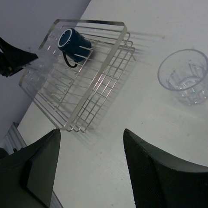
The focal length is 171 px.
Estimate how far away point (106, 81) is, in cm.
52.6
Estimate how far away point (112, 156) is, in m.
0.423
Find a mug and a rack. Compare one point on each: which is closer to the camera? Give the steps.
Mug: pixel (74, 43), depth ≈ 54.5 cm
Rack: pixel (93, 82), depth ≈ 40.1 cm
Comparison: 40.1 < 54.5
Closer: rack
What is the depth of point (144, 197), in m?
0.095
